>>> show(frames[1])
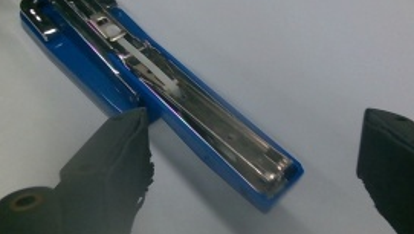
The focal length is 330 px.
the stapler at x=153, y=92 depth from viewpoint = 16.3 cm
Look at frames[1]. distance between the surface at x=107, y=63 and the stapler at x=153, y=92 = 4.2 cm
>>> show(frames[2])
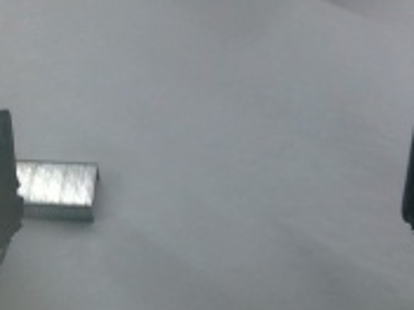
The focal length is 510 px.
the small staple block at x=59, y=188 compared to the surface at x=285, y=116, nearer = the small staple block at x=59, y=188
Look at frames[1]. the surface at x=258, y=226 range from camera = 15.7 cm
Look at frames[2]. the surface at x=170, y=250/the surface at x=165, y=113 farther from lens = the surface at x=165, y=113
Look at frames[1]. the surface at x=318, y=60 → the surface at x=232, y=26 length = 6.6 cm
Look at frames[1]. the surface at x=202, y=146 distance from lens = 14.6 cm
